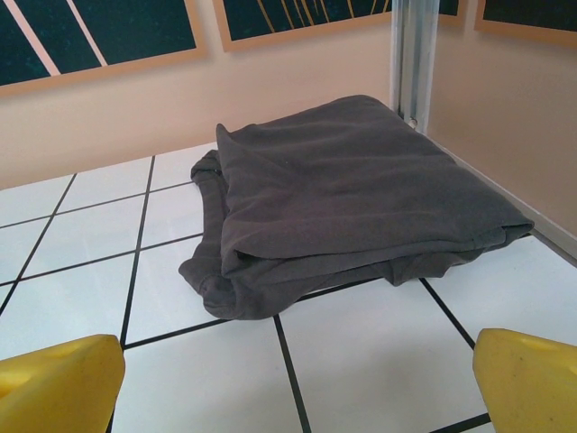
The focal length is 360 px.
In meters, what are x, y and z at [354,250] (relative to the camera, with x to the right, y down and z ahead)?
(0.042, 0.019, 0.225)

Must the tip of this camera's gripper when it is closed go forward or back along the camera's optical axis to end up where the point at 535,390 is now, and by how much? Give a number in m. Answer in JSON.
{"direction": "back", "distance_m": 0.023}

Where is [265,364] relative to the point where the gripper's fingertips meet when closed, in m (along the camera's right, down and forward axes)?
(-0.015, 0.047, 0.108)

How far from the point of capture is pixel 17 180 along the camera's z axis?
17.68 inches

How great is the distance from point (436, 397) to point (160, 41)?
1.434 feet

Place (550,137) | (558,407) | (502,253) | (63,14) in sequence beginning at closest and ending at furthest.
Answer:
(558,407)
(502,253)
(550,137)
(63,14)

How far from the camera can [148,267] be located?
28.3 centimetres

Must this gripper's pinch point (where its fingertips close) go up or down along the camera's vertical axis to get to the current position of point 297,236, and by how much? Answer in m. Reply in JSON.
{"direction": "up", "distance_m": 0.024}

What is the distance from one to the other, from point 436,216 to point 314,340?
117 millimetres

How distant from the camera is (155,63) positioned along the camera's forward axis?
41.9 cm

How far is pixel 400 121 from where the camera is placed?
13.69 inches

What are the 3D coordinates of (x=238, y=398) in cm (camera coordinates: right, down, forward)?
(-2.6, 9.4, 18.8)

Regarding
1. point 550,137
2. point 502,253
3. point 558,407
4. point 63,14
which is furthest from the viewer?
point 63,14

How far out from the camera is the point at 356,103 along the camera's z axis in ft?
1.262

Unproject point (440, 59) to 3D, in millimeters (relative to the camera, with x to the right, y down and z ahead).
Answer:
(188, -199, 436)

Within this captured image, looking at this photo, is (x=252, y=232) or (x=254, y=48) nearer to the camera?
(x=252, y=232)

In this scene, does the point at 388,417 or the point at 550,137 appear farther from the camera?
the point at 550,137

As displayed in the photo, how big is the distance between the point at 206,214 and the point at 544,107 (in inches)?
12.47

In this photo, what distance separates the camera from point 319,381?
0.621 ft

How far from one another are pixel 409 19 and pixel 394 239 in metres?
0.349

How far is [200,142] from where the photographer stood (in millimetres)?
477

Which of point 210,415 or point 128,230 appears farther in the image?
point 128,230

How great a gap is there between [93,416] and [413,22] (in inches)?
19.77

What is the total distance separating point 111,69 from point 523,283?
1.499 feet

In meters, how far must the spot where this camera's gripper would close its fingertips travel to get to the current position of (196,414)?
0.123

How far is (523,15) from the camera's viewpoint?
316 mm

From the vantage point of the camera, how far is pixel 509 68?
339mm
